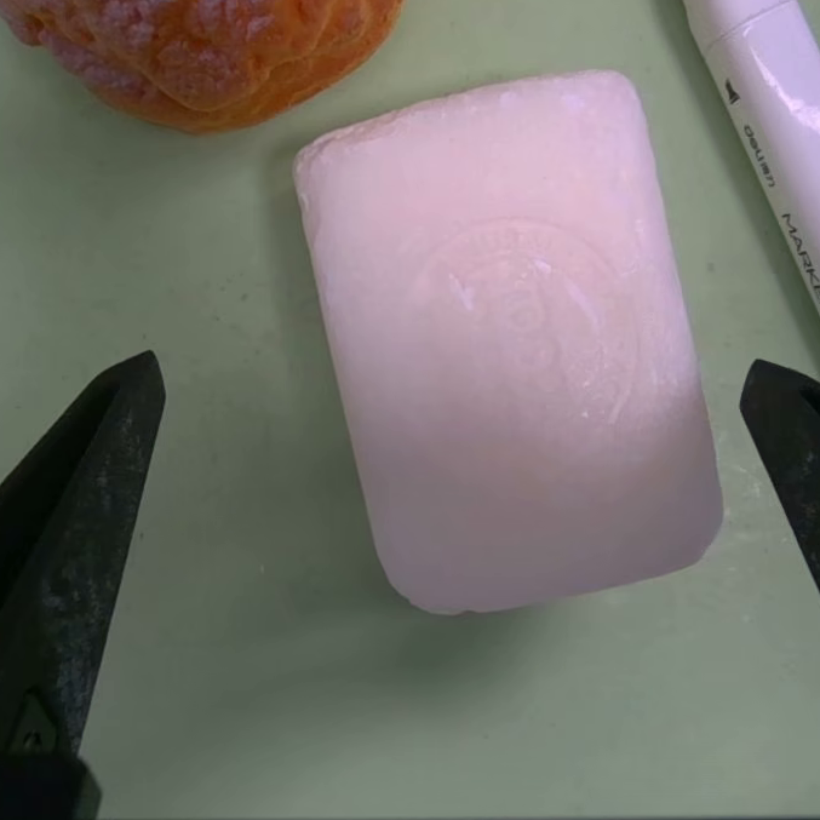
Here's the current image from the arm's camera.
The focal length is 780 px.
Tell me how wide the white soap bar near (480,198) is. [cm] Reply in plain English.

The real-world width of the white soap bar near (480,198) is close to 5.8 centimetres.

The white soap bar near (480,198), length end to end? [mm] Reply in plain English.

The true length of the white soap bar near (480,198), not its pixel size, is 84 millimetres.

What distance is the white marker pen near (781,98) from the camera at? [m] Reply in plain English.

The distance from the camera to the white marker pen near (781,98) is 0.135 metres.

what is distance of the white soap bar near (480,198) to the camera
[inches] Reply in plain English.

The camera sees the white soap bar near (480,198) at a depth of 4.9 inches.

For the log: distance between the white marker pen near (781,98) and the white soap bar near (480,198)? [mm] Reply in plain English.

The Euclidean distance from the white marker pen near (781,98) to the white soap bar near (480,198) measures 58 millimetres.

